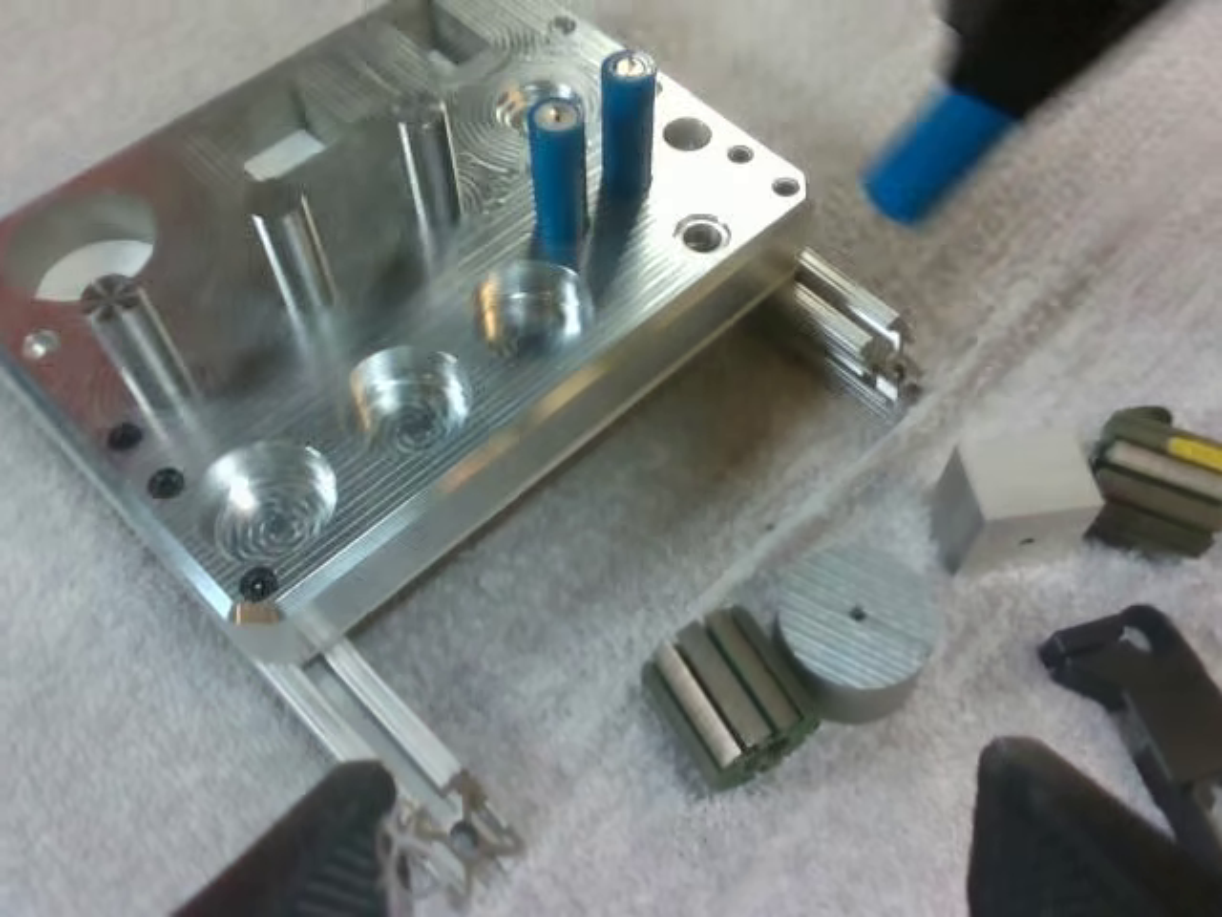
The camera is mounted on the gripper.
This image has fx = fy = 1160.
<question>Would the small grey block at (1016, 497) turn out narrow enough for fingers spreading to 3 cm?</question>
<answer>No</answer>
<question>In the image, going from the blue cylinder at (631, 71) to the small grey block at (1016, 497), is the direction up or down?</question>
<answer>Down</answer>
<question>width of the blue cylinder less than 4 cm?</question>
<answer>Yes</answer>
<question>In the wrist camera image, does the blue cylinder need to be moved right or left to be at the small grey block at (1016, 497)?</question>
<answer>Right</answer>
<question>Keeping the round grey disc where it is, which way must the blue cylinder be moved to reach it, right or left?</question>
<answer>Right</answer>
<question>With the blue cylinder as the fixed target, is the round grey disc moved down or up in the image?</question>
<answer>Up</answer>
